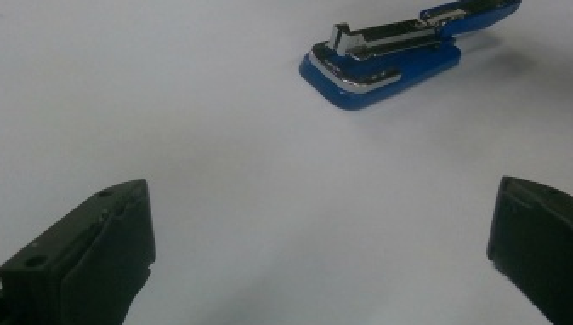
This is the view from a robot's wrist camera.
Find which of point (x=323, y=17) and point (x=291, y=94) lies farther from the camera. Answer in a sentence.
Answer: Of point (x=323, y=17) and point (x=291, y=94), the more distant from the viewpoint is point (x=323, y=17).
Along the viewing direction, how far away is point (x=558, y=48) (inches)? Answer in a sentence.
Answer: The distance between the lens and point (x=558, y=48) is 14.0 inches.
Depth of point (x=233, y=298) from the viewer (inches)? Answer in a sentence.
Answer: Looking through the camera, point (x=233, y=298) is about 5.8 inches away.
